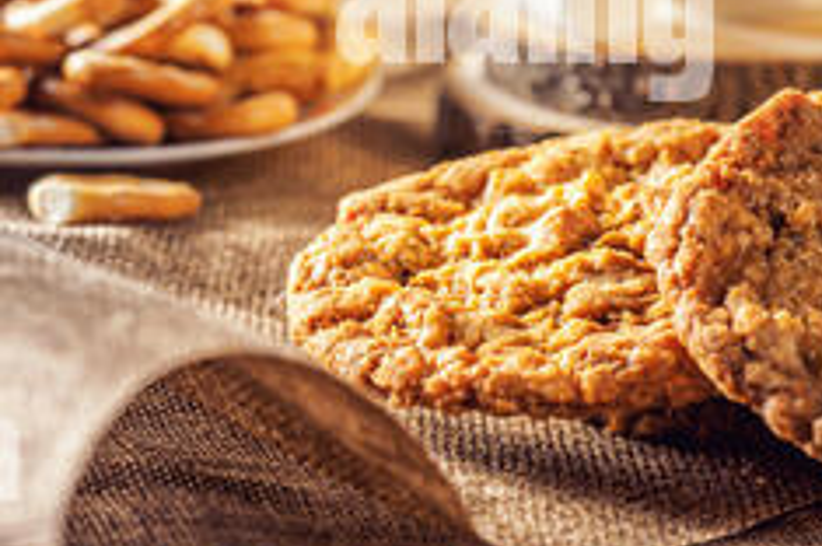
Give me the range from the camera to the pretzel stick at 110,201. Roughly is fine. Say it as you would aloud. sixty centimetres
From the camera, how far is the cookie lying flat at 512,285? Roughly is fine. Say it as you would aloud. fifty-three centimetres
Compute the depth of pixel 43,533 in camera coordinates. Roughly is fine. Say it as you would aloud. forty-five centimetres
